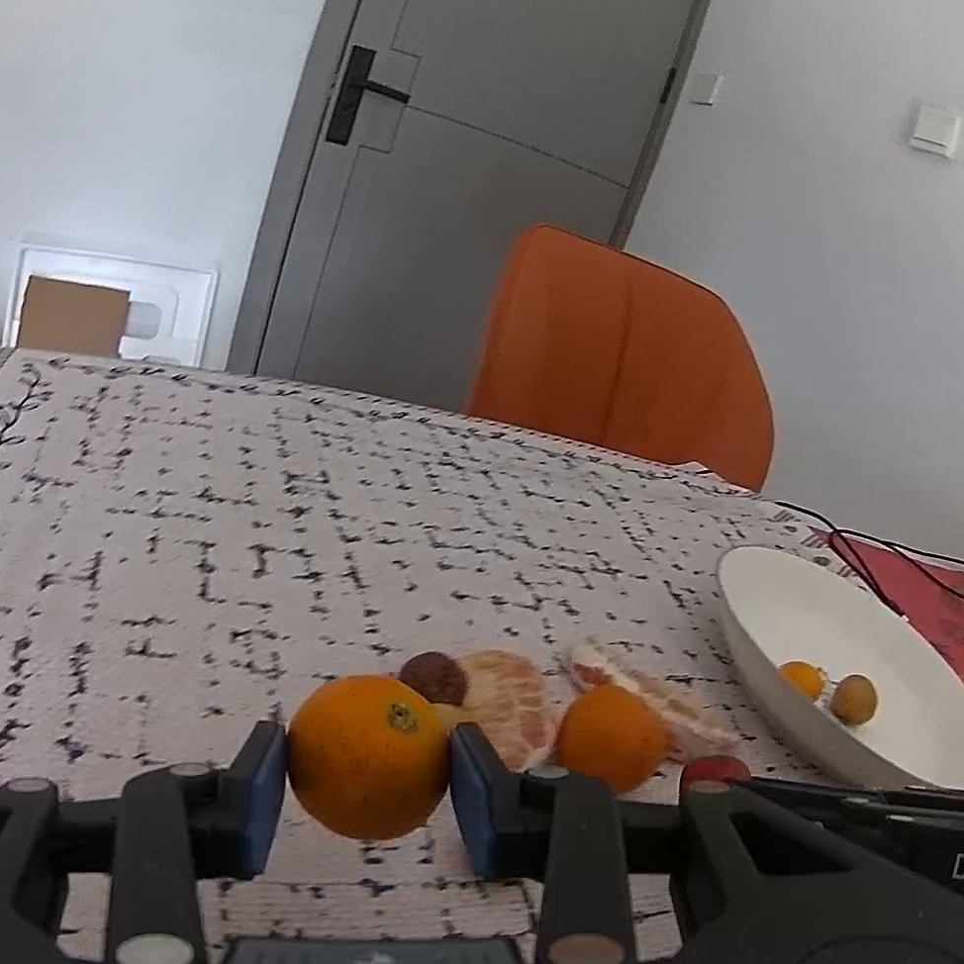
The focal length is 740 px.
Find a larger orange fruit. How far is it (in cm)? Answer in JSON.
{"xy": [365, 741], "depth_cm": 13.2}
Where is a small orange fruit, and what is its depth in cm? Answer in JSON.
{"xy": [613, 736], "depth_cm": 24.2}
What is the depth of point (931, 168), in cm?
82.9
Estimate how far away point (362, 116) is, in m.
1.422
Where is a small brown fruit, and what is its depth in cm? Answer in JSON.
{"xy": [431, 670], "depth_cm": 25.9}
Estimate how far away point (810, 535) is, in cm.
56.9
